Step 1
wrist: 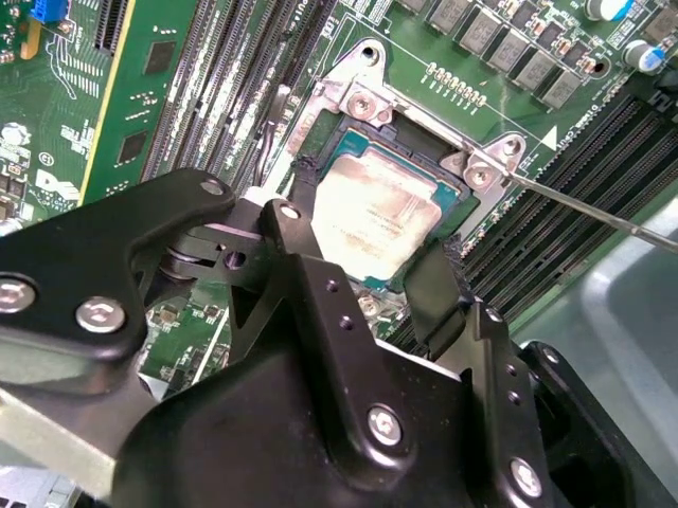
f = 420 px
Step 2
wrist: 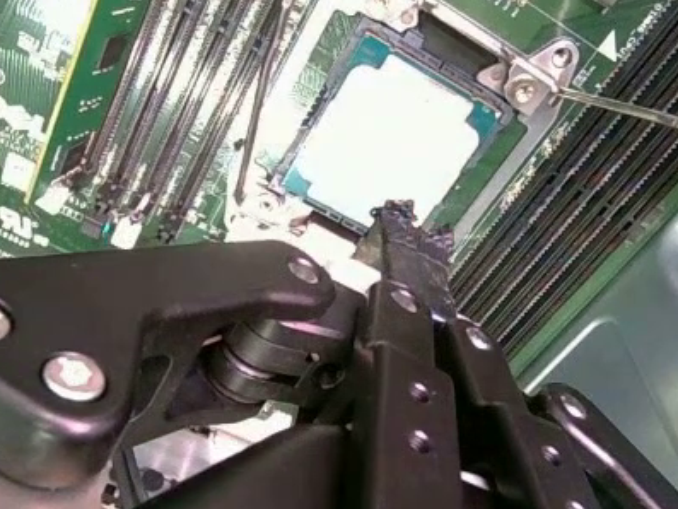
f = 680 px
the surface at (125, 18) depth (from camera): 0.177 metres
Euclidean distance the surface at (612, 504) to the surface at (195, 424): 0.066 metres
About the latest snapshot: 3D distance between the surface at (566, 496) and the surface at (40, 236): 0.200 metres
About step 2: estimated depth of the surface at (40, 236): 0.231 metres
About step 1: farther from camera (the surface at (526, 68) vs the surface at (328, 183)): the surface at (328, 183)
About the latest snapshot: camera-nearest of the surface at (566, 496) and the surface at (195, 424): the surface at (566, 496)
